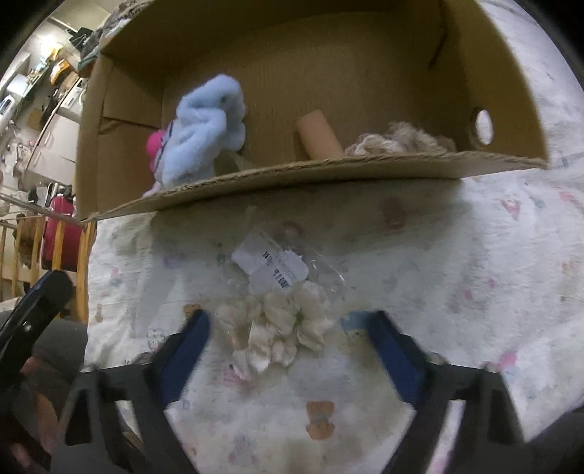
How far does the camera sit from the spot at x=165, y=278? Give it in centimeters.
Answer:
17.9
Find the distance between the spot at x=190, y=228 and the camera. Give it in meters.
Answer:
0.176
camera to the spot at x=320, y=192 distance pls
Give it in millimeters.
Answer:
143
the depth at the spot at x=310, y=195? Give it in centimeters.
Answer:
14.5
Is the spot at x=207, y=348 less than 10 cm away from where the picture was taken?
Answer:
no
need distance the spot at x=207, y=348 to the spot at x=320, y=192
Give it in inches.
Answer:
5.6
